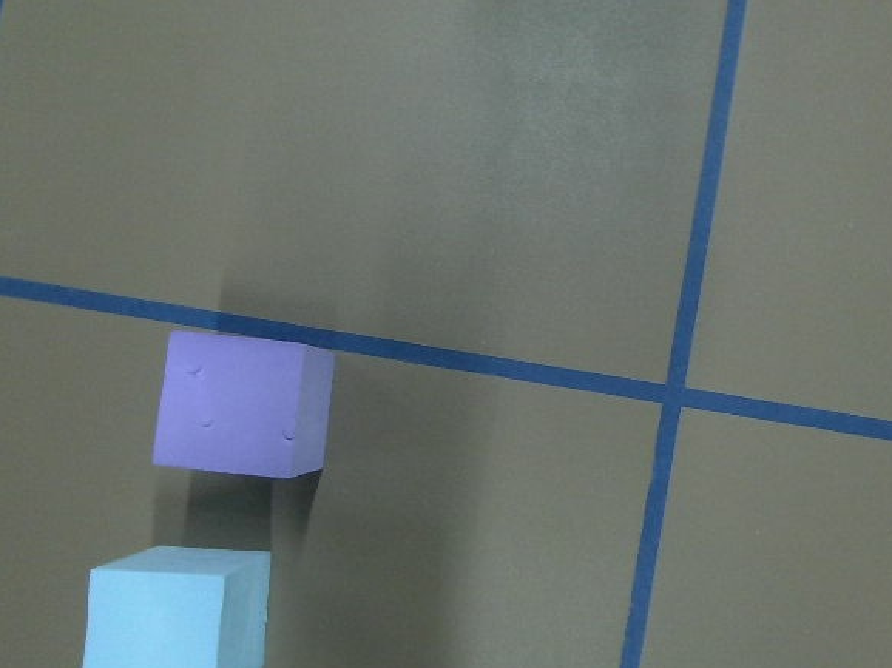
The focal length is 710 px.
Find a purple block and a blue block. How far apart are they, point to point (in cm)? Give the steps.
Purple block: at (243, 400), depth ≈ 31.5 cm
Blue block: at (175, 645), depth ≈ 30.4 cm
Difference in the image plane ≈ 10.8 cm
Depth difference = 31.5 − 30.4 = 1.1 cm
Total distance = √(difference in the image plane² + depth difference²) = √(10.8² + 1.1²) = 10.9 cm
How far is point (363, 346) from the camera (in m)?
0.376
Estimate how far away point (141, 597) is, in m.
0.305
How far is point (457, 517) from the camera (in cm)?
37.1
